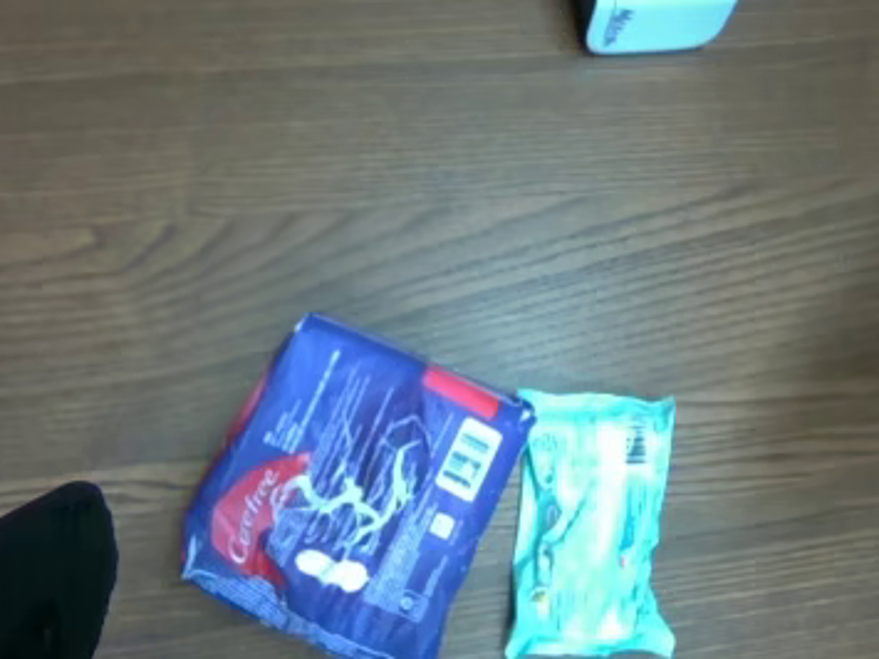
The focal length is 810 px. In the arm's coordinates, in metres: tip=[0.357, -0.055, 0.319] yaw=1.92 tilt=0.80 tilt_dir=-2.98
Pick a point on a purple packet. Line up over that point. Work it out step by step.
Purple packet: at (350, 491)
Where the gripper would land: (399, 520)
Gap right in the image ≈ -0.022 m
Gap up in the image ≈ 0.011 m
Image right, in the arm's axes = (cos(yaw), sin(yaw)) = (cos(1.92), sin(1.92)) = (-0.342, 0.940)
Image up, in the arm's axes = (-sin(yaw), cos(yaw)) = (-0.940, -0.342)
Move = gap right × image right + gap up × image up = -0.022 × (-0.342, 0.940) + 0.011 × (-0.940, -0.342) = (-0.003, -0.024) m
Target = tip + move = (0.357, -0.055) + (-0.003, -0.024) = (0.354, -0.079) m
Length of the move = √((-0.003)² + (-0.024)²) = 0.024 m
Lined up before the move (within 0.02 m)? 0.024 ≥ 0.02, so no
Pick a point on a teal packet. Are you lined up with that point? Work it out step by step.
Teal packet: at (585, 613)
Where the gripper would land: (399, 520)
Gap right in the image ≈ 0.091 m
Gap up in the image ≈ -0.040 m
Image right, in the arm's axes = (cos(yaw), sin(yaw)) = (cos(1.92), sin(1.92)) = (-0.342, 0.940)
Image up, in the arm's axes = (-sin(yaw), cos(yaw)) = (-0.940, -0.342)
Move = gap right × image right + gap up × image up = 0.091 × (-0.342, 0.940) + (-0.040) × (-0.940, -0.342) = (0.006, 0.099) m
Target = tip + move = (0.357, -0.055) + (0.006, 0.099) = (0.363, 0.044) m
Length of the move = √(0.006² + 0.099²) = 0.099 m
Lined up (within 0.02 m)? 0.099 ≥ 0.02, so no
